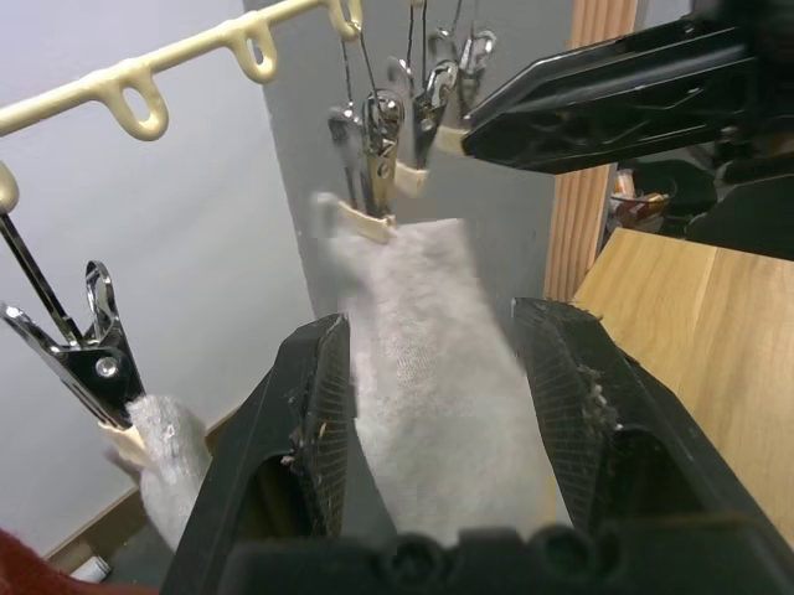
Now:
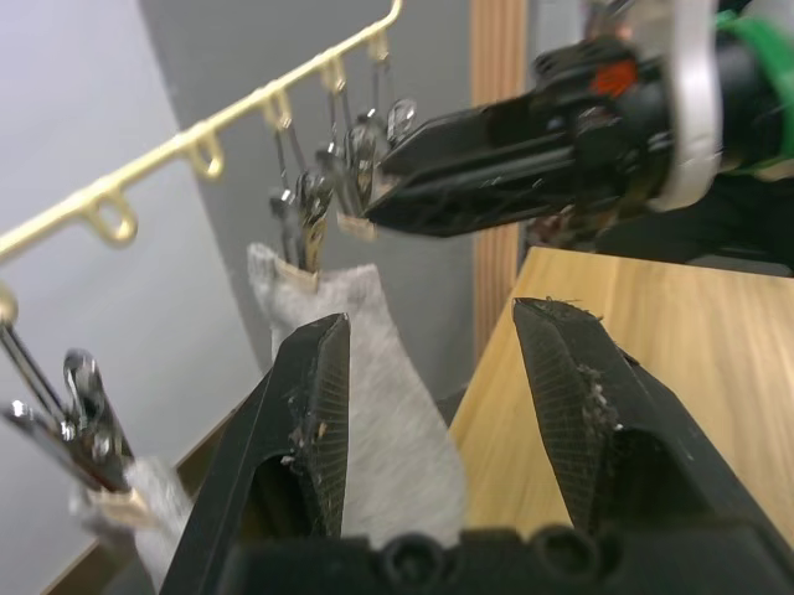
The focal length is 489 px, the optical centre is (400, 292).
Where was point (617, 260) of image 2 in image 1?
[715, 251]
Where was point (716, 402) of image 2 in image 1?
out of view
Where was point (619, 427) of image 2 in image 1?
on the gripper
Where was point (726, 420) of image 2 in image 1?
out of view
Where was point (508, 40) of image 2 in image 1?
out of view
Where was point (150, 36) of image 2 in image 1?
out of view
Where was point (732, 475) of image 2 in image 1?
on the gripper
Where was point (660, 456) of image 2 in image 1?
on the gripper
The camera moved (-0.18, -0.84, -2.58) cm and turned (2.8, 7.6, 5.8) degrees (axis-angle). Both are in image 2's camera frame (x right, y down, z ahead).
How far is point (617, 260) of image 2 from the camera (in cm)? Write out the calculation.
Match in image 1: (715, 251)
Lens distortion: small
Without the rotation = (715, 251) rotated by (-2.8, -7.6, -5.8) degrees = (625, 251)
Shift in y = 251 - 260 = -9 px, too small to triangulate
Estimated depth ≈ 52.8 cm
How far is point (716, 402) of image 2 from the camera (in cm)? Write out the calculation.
Match in image 1: out of view, so can't triangulate
Estimated depth ≈ 35.6 cm
